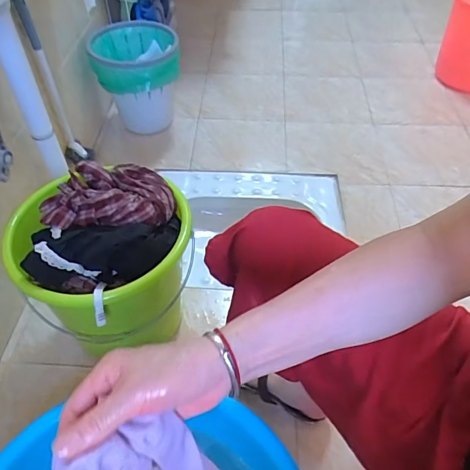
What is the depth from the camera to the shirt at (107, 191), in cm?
72.6
